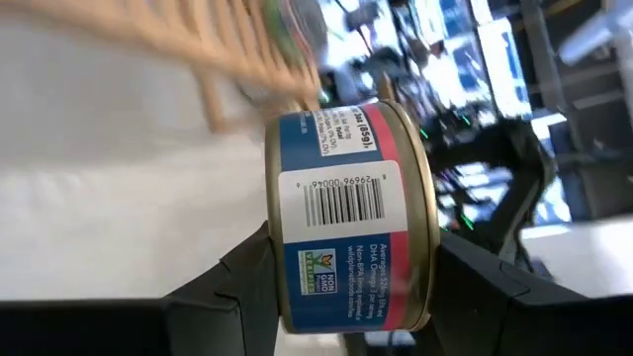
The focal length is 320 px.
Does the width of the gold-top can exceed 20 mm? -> Yes
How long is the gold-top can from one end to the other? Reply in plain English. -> Based on the photo, the length of the gold-top can is estimated at 68 mm.
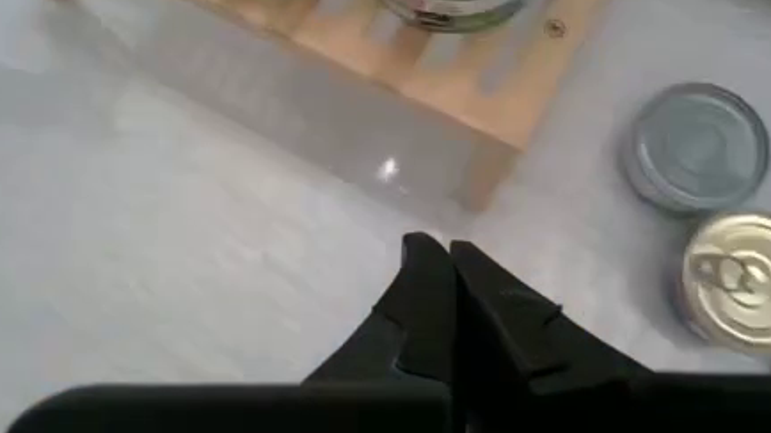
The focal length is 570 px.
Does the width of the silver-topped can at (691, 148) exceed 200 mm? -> No
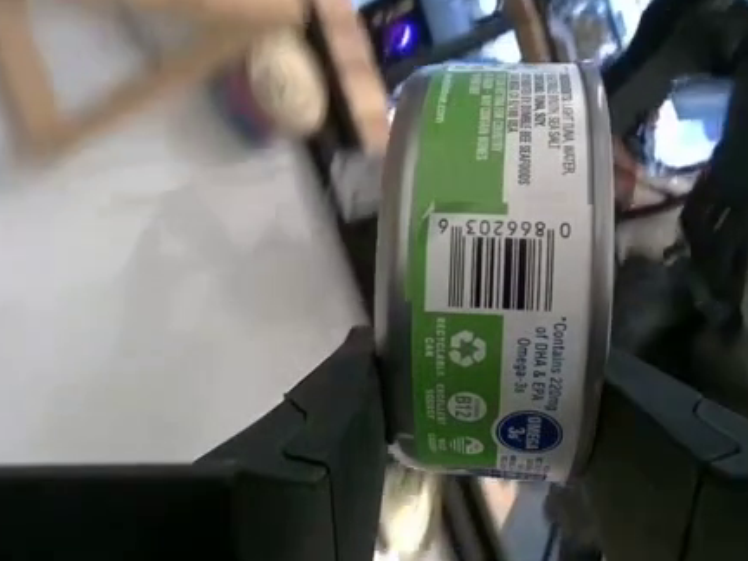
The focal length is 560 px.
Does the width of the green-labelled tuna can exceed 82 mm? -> No
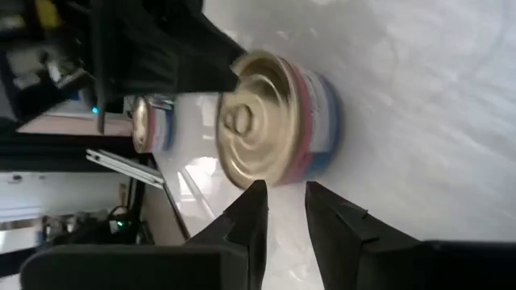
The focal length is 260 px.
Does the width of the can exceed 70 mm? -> Yes
